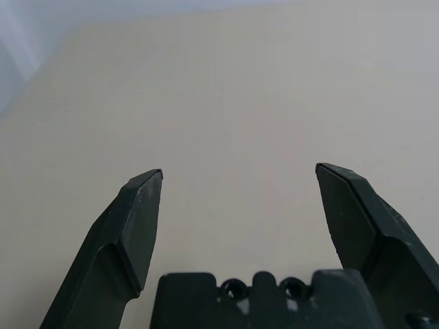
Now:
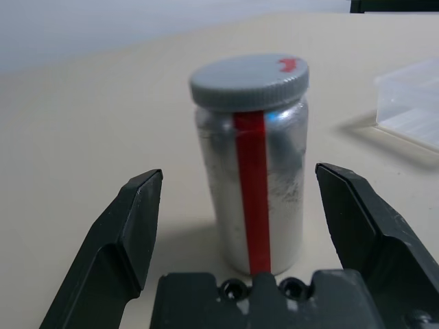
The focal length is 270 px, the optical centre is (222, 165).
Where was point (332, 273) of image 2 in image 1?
on the gripper
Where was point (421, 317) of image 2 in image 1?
on the gripper
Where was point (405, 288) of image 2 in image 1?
on the gripper
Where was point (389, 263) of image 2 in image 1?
on the gripper
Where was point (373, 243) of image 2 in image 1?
on the gripper
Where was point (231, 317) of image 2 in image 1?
on the gripper
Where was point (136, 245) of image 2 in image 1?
on the gripper
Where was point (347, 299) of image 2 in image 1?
on the gripper
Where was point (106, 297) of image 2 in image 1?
on the gripper
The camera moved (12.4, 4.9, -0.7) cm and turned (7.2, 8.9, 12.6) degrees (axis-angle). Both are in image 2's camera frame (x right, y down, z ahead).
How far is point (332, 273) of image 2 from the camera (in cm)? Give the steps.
Same point in image 1: it moves with the camera, so can't triangulate
Depth: about 6.2 cm
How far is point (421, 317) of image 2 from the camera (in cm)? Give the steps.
Same point in image 1: it moves with the camera, so can't triangulate
Depth: about 5.7 cm
